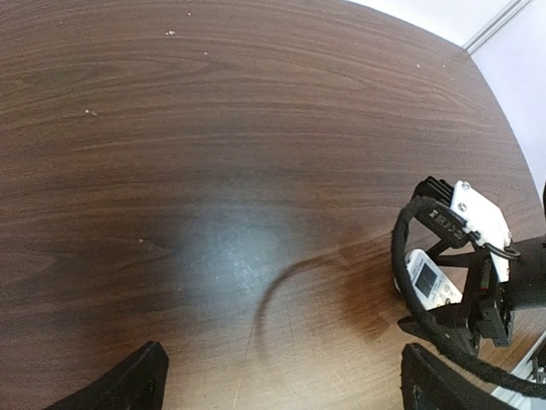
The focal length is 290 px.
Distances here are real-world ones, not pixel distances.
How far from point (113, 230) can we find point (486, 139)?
0.601m

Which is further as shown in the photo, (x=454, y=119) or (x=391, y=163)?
(x=454, y=119)

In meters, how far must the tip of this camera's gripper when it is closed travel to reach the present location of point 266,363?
0.131

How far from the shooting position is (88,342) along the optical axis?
0.167 meters

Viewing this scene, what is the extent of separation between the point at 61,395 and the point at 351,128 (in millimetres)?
381

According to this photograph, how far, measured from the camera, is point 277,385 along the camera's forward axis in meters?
0.202

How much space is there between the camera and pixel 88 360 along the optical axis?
162 mm

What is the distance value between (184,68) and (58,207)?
7.37 inches

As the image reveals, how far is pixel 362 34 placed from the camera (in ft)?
1.325

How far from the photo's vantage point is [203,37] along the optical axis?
29.2cm

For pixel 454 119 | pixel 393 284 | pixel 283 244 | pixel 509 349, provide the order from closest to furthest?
pixel 283 244, pixel 393 284, pixel 509 349, pixel 454 119

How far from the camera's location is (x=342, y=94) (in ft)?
1.079

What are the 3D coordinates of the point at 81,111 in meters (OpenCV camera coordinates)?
(-0.190, -0.097, 0.218)

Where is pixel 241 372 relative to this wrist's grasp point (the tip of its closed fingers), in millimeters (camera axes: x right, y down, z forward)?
(-31, 70, 104)

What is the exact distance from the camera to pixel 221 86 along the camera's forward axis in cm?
27.5

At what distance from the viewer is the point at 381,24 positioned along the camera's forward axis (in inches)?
17.64

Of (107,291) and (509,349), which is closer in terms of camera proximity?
(107,291)

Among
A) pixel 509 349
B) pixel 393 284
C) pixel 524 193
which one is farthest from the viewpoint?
pixel 524 193

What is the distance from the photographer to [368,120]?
0.328m

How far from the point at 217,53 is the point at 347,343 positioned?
1.085 feet

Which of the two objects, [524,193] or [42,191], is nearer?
[42,191]

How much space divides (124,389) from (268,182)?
0.690 feet

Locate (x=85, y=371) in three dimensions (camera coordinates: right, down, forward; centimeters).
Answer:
(-14.6, 11.8, 15.8)

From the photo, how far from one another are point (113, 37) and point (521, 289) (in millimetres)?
469

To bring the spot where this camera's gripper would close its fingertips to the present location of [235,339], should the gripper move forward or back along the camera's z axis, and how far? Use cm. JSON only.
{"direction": "forward", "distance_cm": 11.1}

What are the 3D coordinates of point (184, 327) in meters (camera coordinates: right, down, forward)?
(-0.072, 0.085, 0.196)

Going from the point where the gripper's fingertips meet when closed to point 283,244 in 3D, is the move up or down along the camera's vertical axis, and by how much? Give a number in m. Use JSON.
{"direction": "up", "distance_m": 0.027}
